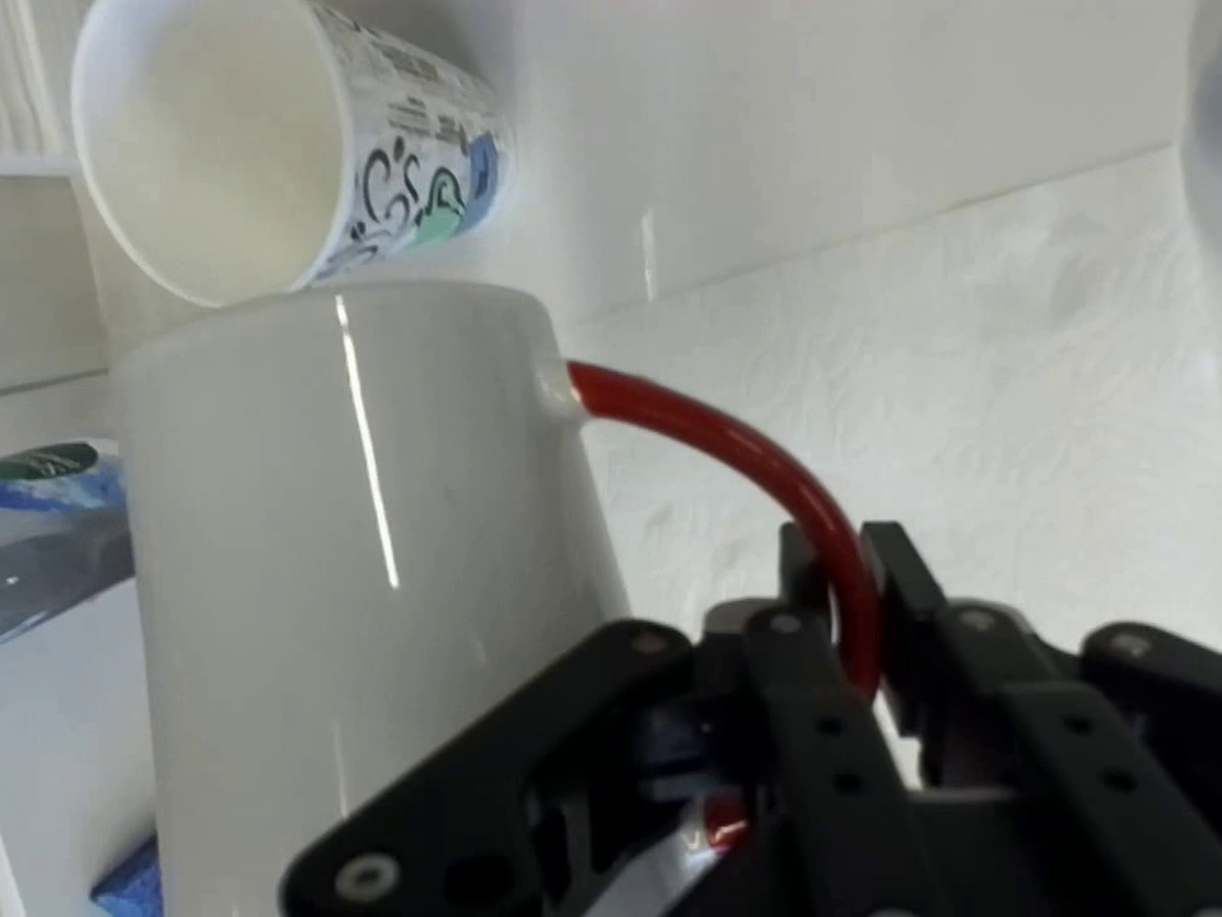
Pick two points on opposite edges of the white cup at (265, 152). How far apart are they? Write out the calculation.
Physical span ~ 13.0 cm
Edge pixels: (78, 152), (509, 152)
Apparent span = 509 - 78 = 431 px
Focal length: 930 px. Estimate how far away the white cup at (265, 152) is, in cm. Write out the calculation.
Distance from the camera = focal length * physical span / apparent span = 930 * 13.0 / 431 = 28.1 cm
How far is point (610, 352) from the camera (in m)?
0.348
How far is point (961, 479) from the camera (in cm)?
31.6
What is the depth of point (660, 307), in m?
0.337
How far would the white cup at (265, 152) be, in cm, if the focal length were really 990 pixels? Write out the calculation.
Distance from the camera = focal length * physical span / apparent span = 990 * 13.0 / 431 = 29.9 cm
